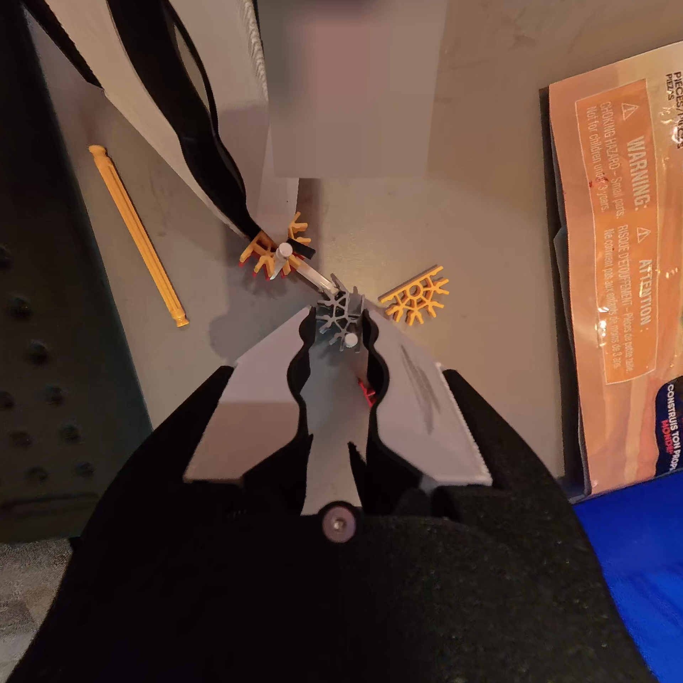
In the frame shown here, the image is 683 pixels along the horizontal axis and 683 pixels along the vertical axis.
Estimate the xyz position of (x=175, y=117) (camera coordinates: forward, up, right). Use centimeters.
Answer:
(9.1, 7.1, -5.3)

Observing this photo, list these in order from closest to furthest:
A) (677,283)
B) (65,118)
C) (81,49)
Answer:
(81,49) < (65,118) < (677,283)

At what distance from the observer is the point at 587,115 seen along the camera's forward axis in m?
0.137

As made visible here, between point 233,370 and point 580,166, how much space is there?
0.612 feet

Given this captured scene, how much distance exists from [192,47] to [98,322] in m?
0.127

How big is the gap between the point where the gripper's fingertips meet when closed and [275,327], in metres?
0.039

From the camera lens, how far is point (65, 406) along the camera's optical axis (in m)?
0.142

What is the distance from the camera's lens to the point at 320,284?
14.8cm

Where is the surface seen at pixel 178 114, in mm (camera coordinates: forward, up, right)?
(91, 72, -52)

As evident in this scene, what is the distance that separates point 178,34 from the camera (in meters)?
0.113

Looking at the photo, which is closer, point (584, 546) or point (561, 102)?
point (584, 546)

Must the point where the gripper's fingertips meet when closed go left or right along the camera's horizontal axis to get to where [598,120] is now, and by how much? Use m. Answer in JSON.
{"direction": "right", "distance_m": 0.122}

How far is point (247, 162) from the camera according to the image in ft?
0.297

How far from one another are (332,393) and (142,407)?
10.8cm

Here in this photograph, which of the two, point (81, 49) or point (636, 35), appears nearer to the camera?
point (81, 49)

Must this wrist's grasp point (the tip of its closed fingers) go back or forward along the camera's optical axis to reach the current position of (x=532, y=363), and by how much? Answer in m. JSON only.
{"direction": "forward", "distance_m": 0.025}

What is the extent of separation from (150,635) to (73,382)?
0.147 meters

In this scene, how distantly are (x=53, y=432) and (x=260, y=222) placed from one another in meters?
0.150

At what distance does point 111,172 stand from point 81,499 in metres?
0.169

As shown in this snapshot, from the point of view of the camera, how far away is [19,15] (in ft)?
0.381

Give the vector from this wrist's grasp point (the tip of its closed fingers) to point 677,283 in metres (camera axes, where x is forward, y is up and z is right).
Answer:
(0.003, 0.017, 0.182)

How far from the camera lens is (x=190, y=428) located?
7.3 cm

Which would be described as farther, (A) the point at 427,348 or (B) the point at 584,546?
(A) the point at 427,348

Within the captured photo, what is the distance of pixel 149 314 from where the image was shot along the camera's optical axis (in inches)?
6.02

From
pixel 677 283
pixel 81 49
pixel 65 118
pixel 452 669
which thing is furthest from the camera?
pixel 677 283

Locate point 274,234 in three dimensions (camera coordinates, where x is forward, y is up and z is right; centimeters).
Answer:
(12.2, 4.5, -2.9)

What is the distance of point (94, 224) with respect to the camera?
0.460ft
